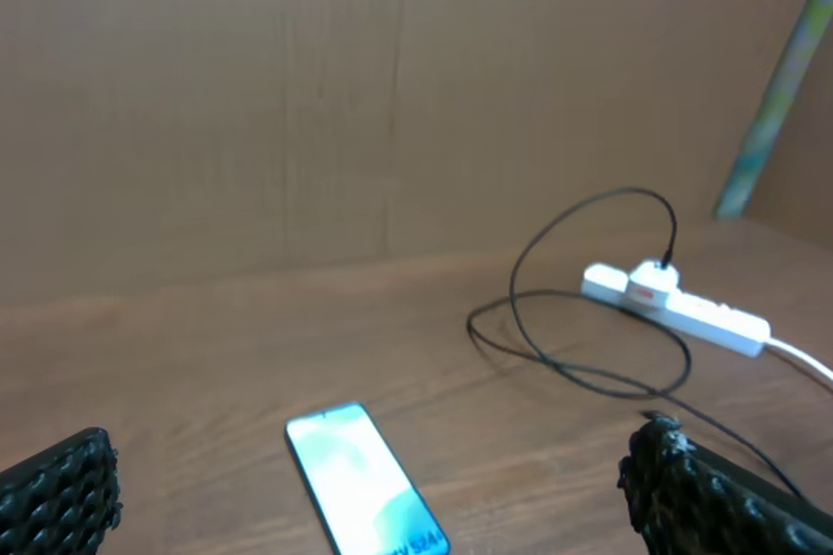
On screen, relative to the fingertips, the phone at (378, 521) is lower.
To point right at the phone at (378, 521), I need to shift 16 millimetres to the right and 245 millimetres down.
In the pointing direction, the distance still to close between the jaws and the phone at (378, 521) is 176 millimetres.
